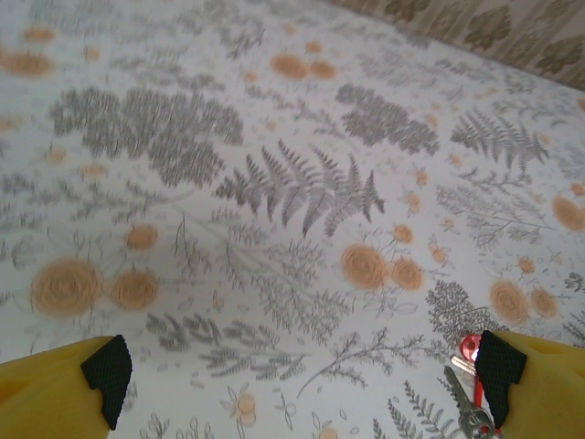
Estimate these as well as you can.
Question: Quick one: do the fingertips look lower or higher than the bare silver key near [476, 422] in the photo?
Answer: higher

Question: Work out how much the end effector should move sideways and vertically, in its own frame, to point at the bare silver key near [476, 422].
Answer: 0.131 m right; 0.176 m down

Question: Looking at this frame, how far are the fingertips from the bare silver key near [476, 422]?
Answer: 0.241 m

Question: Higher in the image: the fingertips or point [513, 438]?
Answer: the fingertips

